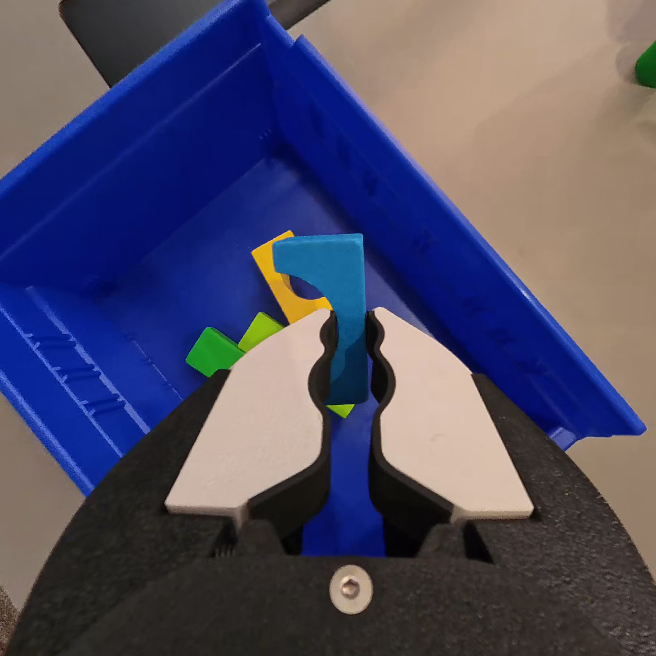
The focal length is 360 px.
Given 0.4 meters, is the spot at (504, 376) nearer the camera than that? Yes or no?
yes
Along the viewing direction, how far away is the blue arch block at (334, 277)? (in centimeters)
12.4 centimeters
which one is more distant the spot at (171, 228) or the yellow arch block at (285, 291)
the spot at (171, 228)
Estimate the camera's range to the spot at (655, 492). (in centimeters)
24.2 centimeters
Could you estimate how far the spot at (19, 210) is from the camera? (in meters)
0.193 meters
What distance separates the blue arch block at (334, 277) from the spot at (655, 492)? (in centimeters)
29.7 centimeters
